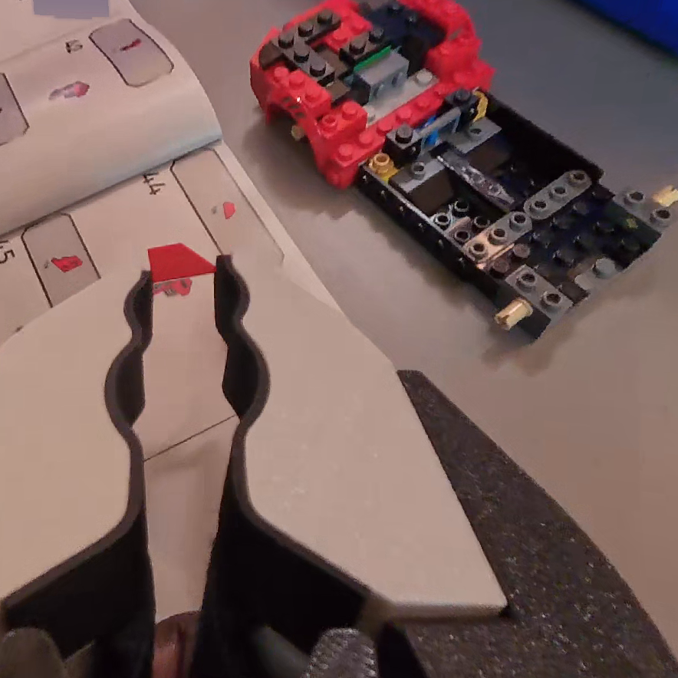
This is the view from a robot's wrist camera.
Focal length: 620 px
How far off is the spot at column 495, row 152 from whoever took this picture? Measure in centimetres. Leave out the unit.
21.4

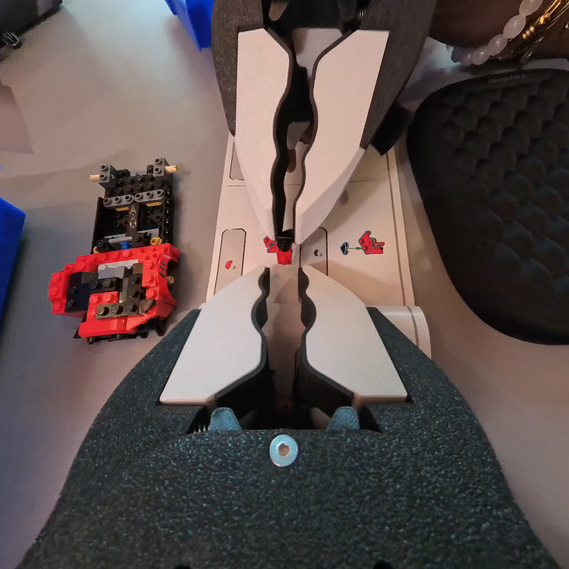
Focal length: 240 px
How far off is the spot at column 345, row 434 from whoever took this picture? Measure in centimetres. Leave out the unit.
5.2

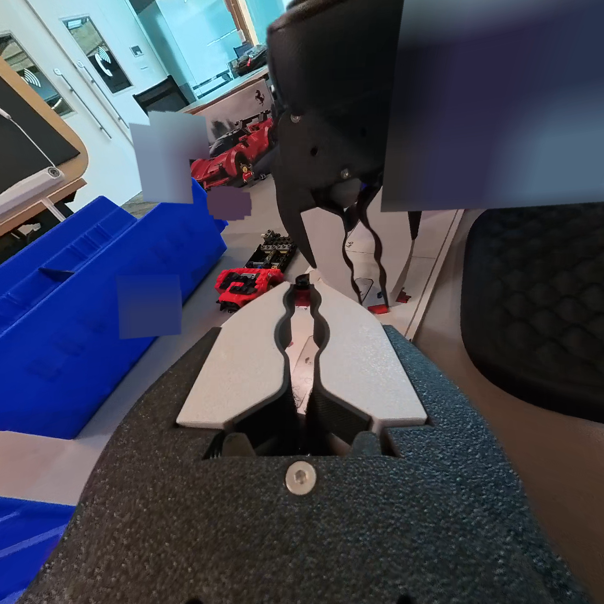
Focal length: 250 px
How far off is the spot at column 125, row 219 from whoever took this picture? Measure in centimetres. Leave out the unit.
41.4

